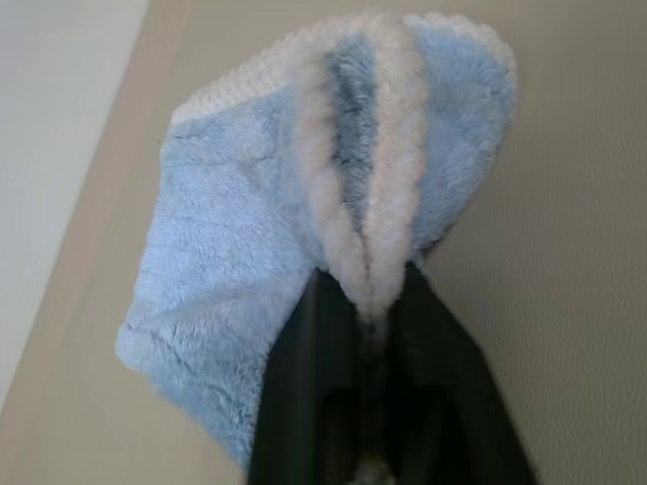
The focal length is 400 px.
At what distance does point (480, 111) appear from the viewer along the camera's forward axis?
9.4 cm

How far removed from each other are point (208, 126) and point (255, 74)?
23mm

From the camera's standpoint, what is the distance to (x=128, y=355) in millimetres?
106

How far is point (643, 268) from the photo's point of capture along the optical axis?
3.14 inches

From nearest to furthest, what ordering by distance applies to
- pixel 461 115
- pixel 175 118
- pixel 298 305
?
1. pixel 298 305
2. pixel 461 115
3. pixel 175 118

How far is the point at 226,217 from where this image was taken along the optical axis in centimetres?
11.6

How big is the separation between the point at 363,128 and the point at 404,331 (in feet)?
0.132

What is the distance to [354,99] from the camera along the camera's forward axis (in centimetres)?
8.1

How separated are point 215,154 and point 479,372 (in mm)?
96

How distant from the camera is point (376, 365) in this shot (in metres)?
0.068

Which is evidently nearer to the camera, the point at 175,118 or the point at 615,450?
the point at 615,450

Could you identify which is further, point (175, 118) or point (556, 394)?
point (175, 118)

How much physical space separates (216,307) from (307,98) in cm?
5.5

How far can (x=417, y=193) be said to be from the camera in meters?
0.074

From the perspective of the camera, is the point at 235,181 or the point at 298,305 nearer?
the point at 298,305

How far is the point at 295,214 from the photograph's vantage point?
0.090m

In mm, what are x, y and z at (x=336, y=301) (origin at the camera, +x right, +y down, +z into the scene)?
(3, 10, 66)

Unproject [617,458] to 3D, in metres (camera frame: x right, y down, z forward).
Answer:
(0.058, 0.042, 0.076)

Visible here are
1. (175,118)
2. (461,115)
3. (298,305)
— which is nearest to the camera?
(298,305)

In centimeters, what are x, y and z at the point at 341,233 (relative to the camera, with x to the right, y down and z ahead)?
(0.4, -0.1, 7.0)

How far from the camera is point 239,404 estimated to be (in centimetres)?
9.2
